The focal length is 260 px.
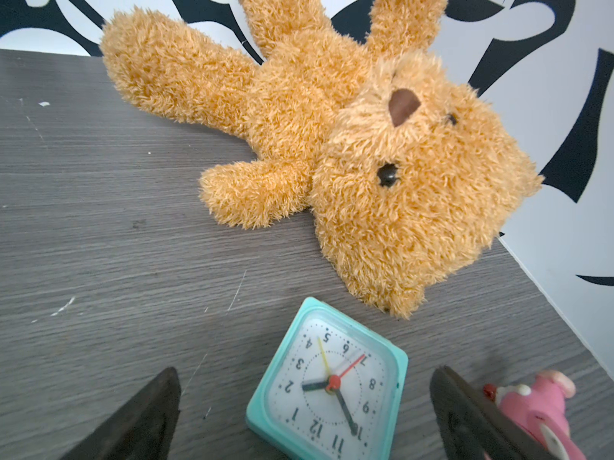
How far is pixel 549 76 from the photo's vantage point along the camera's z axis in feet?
0.824

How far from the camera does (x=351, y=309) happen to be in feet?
0.550

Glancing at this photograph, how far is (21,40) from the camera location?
12.57 inches

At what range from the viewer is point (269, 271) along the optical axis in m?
0.174

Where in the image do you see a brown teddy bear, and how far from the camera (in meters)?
(354, 151), 0.139 meters

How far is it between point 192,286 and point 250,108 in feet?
0.423

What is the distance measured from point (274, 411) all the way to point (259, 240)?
10.6cm

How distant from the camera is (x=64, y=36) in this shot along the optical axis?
1.075ft

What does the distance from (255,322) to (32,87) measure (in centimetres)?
32.9

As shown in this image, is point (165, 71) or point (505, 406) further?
point (165, 71)

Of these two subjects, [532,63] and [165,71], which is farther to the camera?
[532,63]

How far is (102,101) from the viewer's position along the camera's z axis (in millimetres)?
268

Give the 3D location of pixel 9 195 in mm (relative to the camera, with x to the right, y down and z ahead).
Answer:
(-204, -22, 180)

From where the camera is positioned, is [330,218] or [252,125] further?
[252,125]

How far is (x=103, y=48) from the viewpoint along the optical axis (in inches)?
7.46

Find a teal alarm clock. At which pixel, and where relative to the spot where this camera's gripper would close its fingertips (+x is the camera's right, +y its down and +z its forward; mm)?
(326, 383), offset (7, 13, 21)

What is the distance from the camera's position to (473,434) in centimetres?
7.0

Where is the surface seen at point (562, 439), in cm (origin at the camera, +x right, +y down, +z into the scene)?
(11.6, 8.8, 11.4)

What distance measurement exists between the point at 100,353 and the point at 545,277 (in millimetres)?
385

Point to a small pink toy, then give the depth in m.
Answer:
[534,407], 0.126 m
